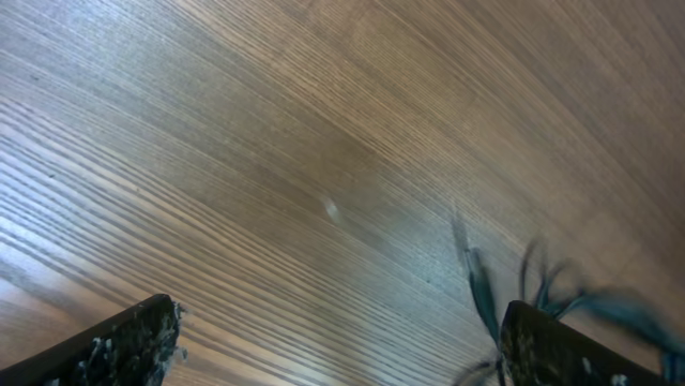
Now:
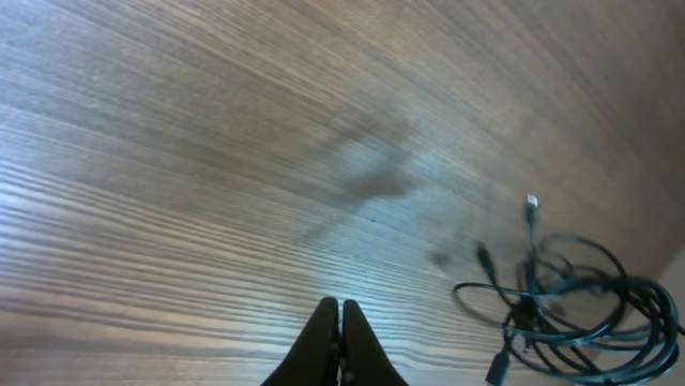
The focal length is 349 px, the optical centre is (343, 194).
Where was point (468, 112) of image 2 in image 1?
[526, 192]
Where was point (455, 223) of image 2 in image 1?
[508, 300]
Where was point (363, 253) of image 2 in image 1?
[414, 313]
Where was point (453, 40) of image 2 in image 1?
[516, 128]
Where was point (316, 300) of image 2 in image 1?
[363, 354]
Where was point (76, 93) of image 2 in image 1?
[216, 131]
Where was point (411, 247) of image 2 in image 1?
[462, 316]
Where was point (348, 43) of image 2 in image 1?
[426, 120]
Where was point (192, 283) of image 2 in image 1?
[257, 309]
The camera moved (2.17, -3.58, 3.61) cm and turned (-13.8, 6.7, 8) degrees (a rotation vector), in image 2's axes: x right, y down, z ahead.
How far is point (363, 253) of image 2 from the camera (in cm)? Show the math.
In image 1: (414, 313)
Lens distortion: small
Without the rotation = (414, 313) rotated by (13.8, -6.7, -8) degrees = (379, 216)
Disparity in y = 216 - 253 = -37 px
Pixels from centre = 216 - 194 = 22 px
Depth = (focal length · move down - pixels from centre · move ahead) / disparity = (349 · (-3.58) - 22 · 3.61) / (-37) = (-1249.42 - 79.42) / (-37) = -1328.84 / (-37) = 35.9 cm
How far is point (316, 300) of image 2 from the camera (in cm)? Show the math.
In image 1: (363, 354)
Lens distortion: small
Without the rotation = (363, 354) rotated by (13.8, -6.7, -8) degrees = (337, 259)
Disparity in y = 259 - 300 = -41 px
Pixels from centre = 259 - 194 = 65 px
Depth = (focal length · move down - pixels from centre · move ahead) / disparity = (349 · (-3.58) - 65 · 3.61) / (-41) = (-1249.42 - 234.65) / (-41) = -1484.07 / (-41) = 36.2 cm
